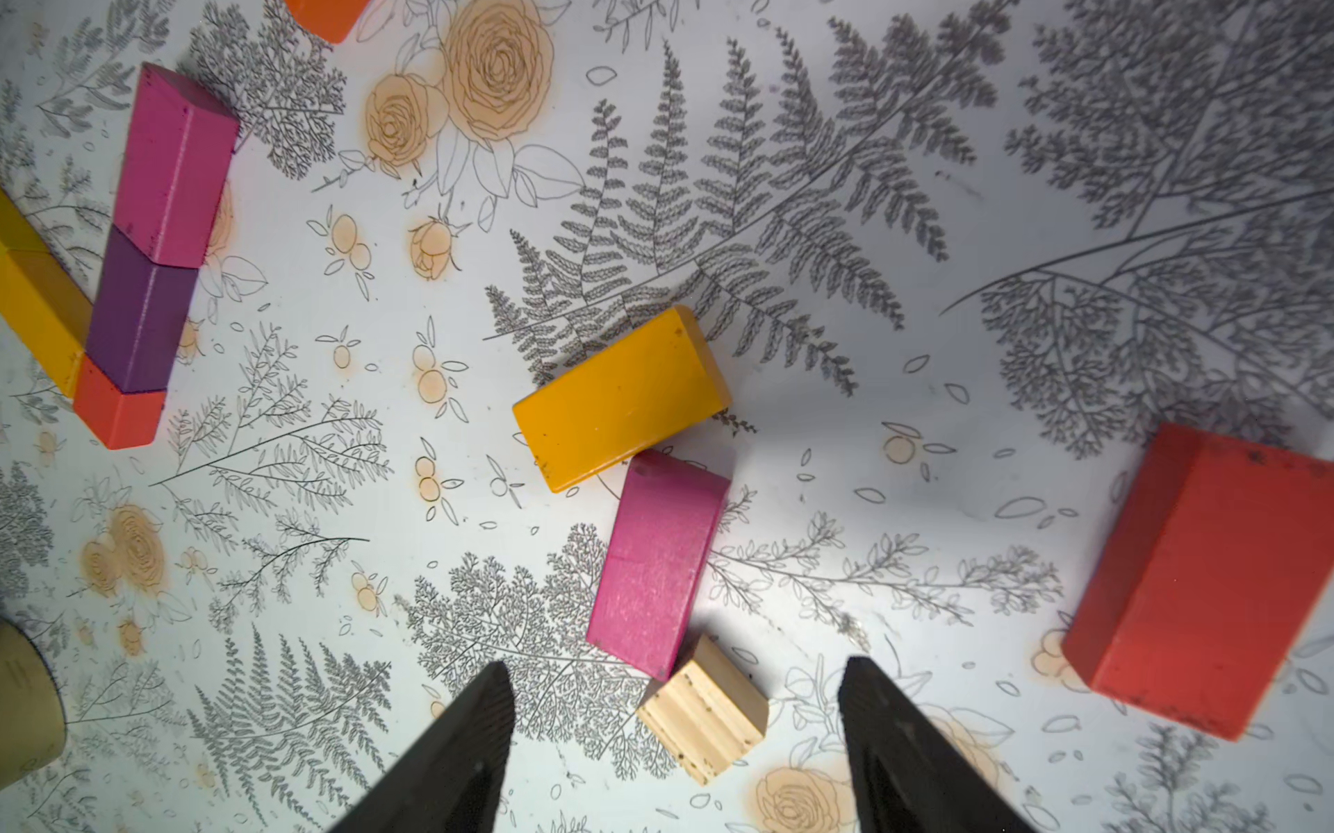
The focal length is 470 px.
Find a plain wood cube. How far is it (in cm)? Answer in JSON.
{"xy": [704, 711], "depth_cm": 14.0}
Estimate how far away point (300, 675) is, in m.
0.217
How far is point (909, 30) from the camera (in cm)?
11.2
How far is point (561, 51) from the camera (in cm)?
13.6
